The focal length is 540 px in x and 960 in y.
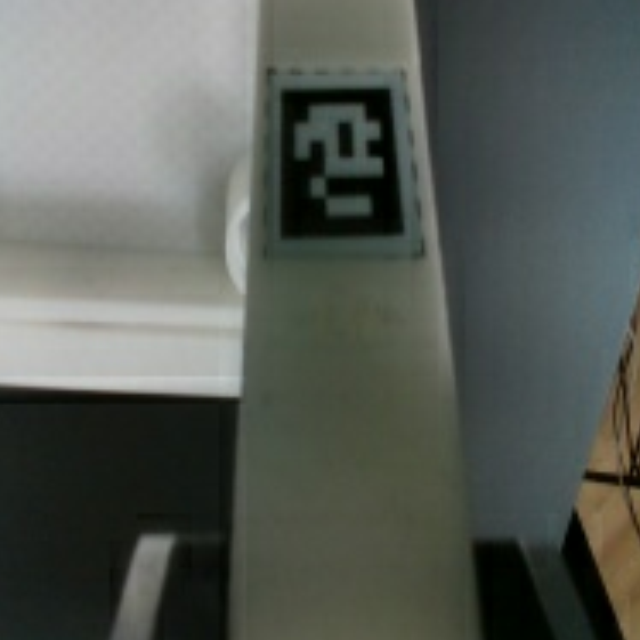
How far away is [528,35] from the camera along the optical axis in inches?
9.88

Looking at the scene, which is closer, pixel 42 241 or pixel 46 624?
pixel 42 241

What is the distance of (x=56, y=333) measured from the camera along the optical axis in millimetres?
238

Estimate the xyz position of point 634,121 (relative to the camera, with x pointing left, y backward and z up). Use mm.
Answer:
(-158, -274, 56)

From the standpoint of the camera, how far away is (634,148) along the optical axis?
28.0 centimetres

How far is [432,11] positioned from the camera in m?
0.241

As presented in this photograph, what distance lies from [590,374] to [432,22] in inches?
6.72

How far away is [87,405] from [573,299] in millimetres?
271

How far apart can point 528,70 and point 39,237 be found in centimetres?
23.4

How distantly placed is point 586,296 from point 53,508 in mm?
313

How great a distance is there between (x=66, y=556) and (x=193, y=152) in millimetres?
177

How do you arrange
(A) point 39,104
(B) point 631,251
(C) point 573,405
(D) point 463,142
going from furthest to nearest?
(C) point 573,405 → (B) point 631,251 → (D) point 463,142 → (A) point 39,104

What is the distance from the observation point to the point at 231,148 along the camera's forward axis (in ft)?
0.803

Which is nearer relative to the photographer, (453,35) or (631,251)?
(453,35)

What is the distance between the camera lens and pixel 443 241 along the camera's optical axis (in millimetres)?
285

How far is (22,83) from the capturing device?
0.741 ft

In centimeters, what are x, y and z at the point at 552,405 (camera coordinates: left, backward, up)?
(-14.2, -33.6, -2.9)

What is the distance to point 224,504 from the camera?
33.0cm

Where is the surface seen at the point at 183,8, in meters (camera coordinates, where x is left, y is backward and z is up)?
(0.057, -0.223, 0.073)

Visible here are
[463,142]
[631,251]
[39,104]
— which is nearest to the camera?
[39,104]

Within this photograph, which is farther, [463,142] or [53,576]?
[53,576]

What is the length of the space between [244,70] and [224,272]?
5.5cm

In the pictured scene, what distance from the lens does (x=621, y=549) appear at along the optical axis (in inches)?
59.43
